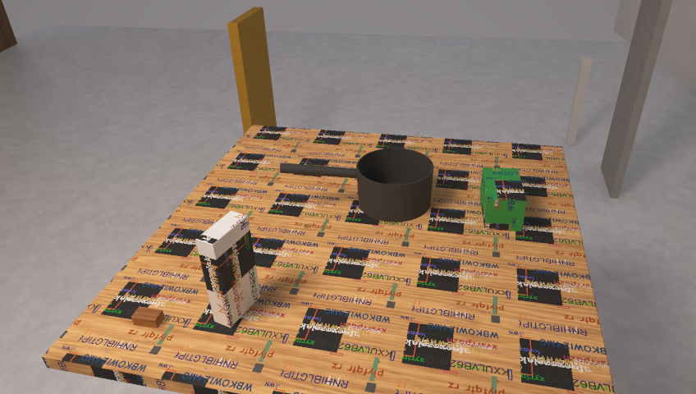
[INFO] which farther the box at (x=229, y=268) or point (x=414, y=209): Point (x=414, y=209)
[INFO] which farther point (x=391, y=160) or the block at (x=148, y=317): Point (x=391, y=160)
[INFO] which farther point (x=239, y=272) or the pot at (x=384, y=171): The pot at (x=384, y=171)
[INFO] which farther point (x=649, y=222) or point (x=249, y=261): Point (x=649, y=222)
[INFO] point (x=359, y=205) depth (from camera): 122.5 cm
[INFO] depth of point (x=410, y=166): 126.3 cm
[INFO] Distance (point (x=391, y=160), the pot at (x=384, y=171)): 3.4 cm
